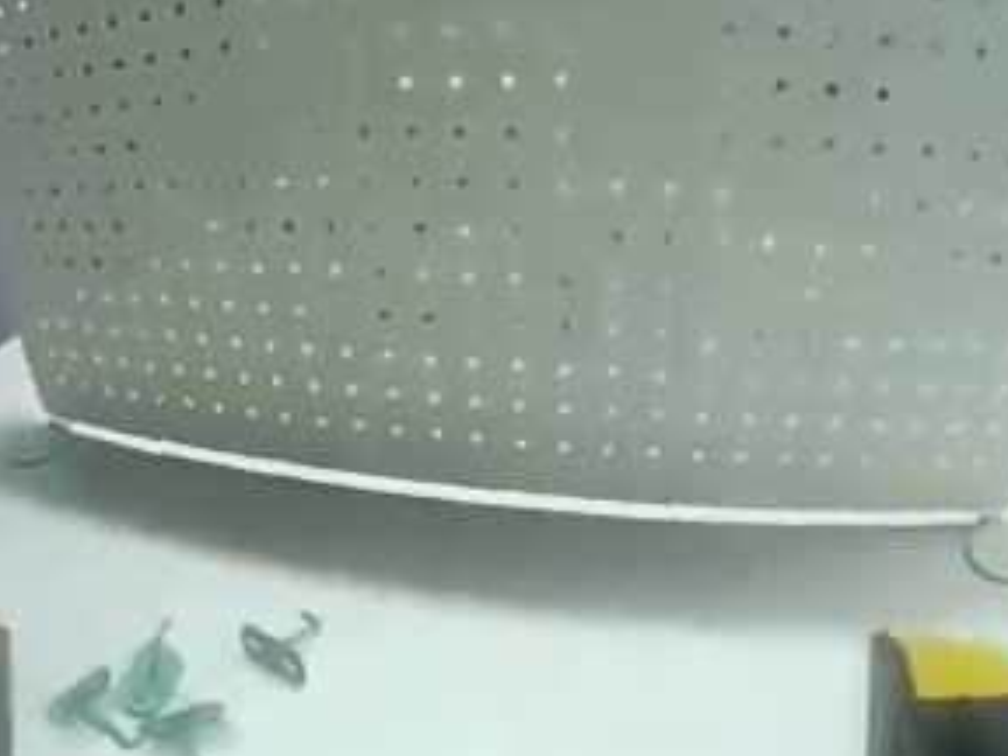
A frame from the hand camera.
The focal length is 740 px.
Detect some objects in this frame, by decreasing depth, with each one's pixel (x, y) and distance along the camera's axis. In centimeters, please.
green plastic hook: [281, 659]; 32.9 cm
green plastic hook: [148, 680]; 32.3 cm
green plastic hook: [78, 705]; 30.6 cm

